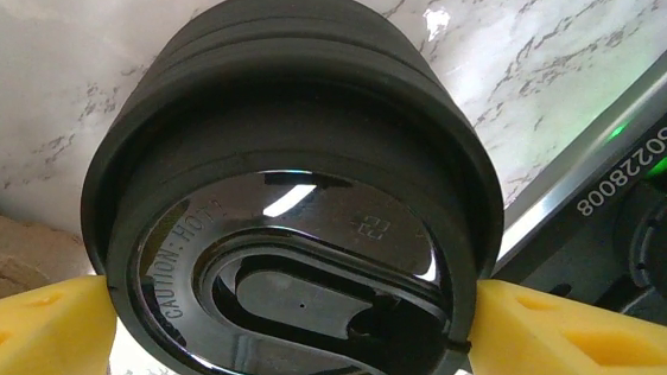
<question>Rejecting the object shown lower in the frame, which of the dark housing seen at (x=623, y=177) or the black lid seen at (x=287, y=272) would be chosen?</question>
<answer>the dark housing</answer>
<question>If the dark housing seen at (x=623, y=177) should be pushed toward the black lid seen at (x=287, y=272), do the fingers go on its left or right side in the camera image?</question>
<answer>right</answer>
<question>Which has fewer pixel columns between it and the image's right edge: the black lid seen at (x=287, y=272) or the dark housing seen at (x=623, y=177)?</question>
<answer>the dark housing</answer>
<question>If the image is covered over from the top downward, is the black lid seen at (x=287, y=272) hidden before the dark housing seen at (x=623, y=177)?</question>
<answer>no</answer>
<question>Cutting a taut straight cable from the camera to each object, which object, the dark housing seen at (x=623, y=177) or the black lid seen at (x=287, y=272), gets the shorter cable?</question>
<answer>the black lid</answer>
